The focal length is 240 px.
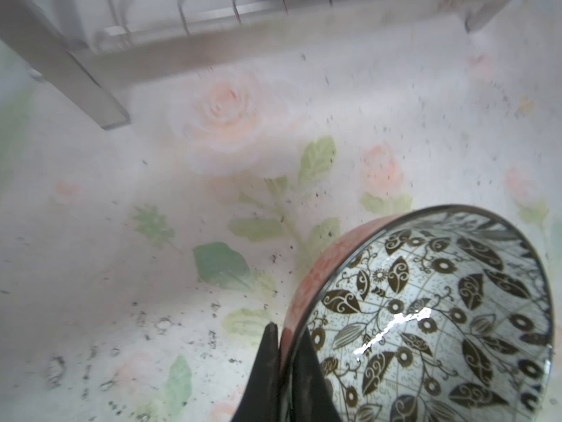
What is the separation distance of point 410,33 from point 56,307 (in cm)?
38.7

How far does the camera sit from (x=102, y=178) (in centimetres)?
18.3

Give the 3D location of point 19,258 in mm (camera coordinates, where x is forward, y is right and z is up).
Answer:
(169, -181, -31)

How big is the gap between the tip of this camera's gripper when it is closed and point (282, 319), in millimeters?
99

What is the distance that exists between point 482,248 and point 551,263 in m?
0.229

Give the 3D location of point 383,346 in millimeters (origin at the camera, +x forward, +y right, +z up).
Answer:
(134, 58, -71)

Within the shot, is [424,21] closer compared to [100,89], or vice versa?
[100,89]

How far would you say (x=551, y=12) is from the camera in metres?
0.282

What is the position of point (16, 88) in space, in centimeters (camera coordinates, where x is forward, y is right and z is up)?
(18.2, -20.2, 8.7)

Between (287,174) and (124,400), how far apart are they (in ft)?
0.628

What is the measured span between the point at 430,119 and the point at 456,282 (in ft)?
0.586

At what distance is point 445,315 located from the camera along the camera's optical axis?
0.126m

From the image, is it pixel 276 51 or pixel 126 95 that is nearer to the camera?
pixel 126 95

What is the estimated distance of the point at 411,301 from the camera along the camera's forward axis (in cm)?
13.2

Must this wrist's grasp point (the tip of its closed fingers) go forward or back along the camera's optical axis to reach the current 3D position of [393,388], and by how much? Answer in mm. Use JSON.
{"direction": "forward", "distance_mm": 33}

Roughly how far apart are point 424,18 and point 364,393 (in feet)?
1.094

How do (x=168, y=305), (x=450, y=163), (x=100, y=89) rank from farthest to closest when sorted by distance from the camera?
(x=450, y=163)
(x=168, y=305)
(x=100, y=89)

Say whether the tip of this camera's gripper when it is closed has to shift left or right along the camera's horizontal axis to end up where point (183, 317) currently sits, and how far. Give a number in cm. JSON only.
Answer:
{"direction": "left", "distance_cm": 7.3}

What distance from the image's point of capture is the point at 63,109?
0.185m

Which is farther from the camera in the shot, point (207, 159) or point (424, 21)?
point (424, 21)

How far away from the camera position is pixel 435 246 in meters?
0.117

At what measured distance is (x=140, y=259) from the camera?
0.591 ft

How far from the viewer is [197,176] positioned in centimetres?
19.3

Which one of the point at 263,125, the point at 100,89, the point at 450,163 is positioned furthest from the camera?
the point at 450,163

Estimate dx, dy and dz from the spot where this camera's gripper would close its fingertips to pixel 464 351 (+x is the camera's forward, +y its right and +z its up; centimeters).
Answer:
(2.4, 9.2, -1.9)

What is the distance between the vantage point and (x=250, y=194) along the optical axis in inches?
7.80

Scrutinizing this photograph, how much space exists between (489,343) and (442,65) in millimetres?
256
